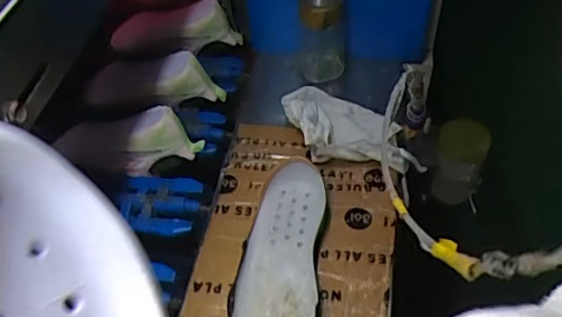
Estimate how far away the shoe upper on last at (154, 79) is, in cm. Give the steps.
Endpoints: (83, 100), (223, 89)
Physical span ≈ 22.3 cm
Span in the image = √((223 - 83)² + (100 - 89)²) = 140 px
Focal length ≈ 560 px
Depth = focal length · physical span / span in the image = 560 · 22.3 / 140 = 89.2 cm
